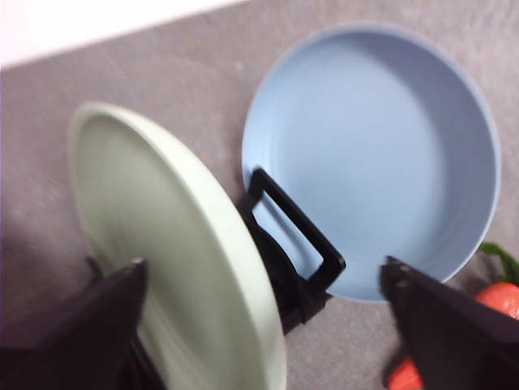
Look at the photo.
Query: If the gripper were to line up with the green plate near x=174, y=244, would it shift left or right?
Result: left
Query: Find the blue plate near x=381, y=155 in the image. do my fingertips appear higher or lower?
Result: lower
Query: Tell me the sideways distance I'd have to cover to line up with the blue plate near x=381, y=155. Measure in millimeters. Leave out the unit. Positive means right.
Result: 87
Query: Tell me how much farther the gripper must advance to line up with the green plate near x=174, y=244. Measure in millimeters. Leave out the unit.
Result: 59
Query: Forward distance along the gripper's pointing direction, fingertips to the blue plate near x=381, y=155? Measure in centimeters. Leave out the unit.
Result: 16.9
